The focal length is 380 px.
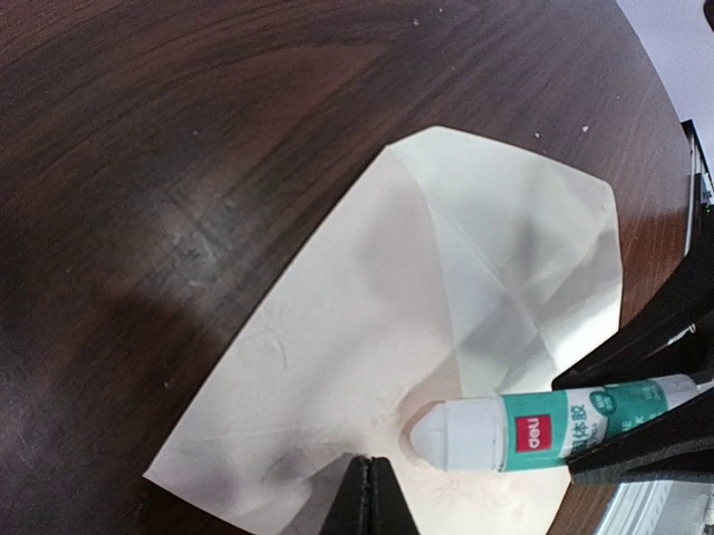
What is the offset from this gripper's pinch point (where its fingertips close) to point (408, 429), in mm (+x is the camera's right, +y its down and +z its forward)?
(11, -8, 12)

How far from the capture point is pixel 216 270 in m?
0.085

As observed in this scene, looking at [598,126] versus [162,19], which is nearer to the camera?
[162,19]

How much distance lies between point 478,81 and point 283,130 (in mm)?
92

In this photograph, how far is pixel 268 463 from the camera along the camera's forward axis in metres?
0.085

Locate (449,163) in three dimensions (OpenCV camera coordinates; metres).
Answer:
(0.028, -0.039, 0.120)

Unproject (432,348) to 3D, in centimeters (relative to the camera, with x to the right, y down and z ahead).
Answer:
(2.0, 2.1, 11.1)

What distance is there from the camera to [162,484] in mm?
71

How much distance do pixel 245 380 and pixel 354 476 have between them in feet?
0.113

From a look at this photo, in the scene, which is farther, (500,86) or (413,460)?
(500,86)

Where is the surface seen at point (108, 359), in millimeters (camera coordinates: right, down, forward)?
(-58, 18, 70)

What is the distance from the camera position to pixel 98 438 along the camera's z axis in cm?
6.6

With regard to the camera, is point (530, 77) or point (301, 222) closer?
point (301, 222)

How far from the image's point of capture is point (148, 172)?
0.078 meters

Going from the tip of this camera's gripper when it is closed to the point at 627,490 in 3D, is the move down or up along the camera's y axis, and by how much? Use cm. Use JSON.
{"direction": "down", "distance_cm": 8.8}

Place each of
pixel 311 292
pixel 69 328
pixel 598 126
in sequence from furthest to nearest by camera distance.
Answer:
pixel 598 126
pixel 311 292
pixel 69 328

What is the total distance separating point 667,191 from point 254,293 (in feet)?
1.191

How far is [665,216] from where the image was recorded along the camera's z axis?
0.249 meters

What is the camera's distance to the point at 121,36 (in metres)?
0.074

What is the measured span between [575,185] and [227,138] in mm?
156

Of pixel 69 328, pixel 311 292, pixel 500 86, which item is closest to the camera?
pixel 69 328

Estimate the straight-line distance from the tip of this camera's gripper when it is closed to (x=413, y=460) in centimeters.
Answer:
1.8

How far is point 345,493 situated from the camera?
7.3 cm

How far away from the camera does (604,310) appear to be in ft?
0.522

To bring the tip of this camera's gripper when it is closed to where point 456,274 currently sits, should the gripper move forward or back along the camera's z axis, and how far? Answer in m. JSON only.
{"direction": "forward", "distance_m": 0.026}

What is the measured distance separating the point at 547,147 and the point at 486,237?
0.234 feet
